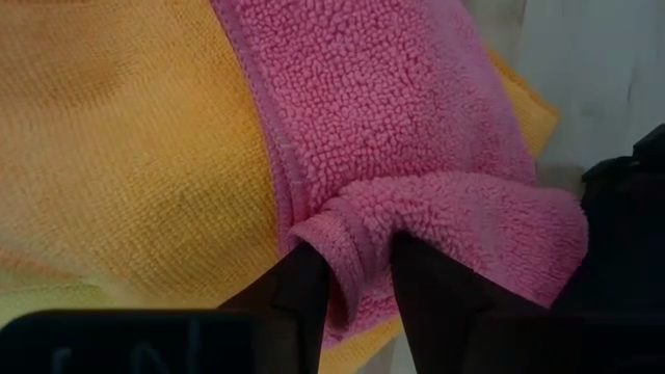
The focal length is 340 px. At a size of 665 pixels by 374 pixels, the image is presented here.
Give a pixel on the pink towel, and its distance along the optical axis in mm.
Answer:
(417,156), 114 mm

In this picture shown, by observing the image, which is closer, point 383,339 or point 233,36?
point 233,36

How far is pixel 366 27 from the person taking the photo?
107 mm

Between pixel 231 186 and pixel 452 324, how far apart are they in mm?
73

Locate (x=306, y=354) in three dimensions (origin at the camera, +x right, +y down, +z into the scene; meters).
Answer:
(-0.006, 0.033, 0.066)

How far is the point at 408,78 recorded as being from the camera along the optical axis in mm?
112

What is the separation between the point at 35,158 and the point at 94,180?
0.061 ft

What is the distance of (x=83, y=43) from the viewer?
0.370 ft

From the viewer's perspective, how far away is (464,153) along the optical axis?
12.8cm

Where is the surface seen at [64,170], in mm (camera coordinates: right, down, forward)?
(-81, -6, 99)

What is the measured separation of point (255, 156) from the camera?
0.348 ft

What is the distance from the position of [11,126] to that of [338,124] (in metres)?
0.099

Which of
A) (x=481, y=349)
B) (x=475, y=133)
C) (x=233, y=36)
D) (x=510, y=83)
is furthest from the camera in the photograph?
(x=510, y=83)

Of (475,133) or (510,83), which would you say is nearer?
(475,133)

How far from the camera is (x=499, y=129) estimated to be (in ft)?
0.476

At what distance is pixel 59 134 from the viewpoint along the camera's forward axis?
0.103m

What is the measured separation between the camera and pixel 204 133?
4.21 inches

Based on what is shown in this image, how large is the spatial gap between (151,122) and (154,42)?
3.0 centimetres
